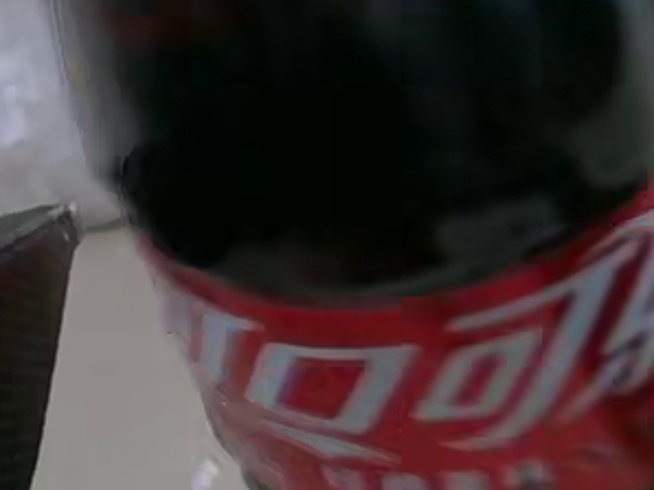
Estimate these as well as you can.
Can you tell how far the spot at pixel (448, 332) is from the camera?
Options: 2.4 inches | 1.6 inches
2.4 inches
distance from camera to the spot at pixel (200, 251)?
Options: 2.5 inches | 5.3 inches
2.5 inches
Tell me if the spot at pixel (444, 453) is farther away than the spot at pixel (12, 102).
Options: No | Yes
No
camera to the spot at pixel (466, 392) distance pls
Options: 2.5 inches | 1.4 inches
2.5 inches
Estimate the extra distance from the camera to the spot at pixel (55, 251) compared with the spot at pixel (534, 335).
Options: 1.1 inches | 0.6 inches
1.1 inches
